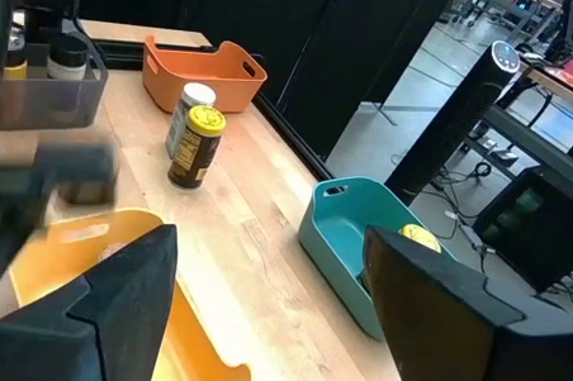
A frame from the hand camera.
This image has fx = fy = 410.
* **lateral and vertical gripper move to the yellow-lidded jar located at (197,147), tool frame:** 56 mm to the left; 101 mm down.
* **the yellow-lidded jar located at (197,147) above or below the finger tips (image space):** Above.
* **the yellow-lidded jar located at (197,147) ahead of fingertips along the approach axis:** 399 mm.
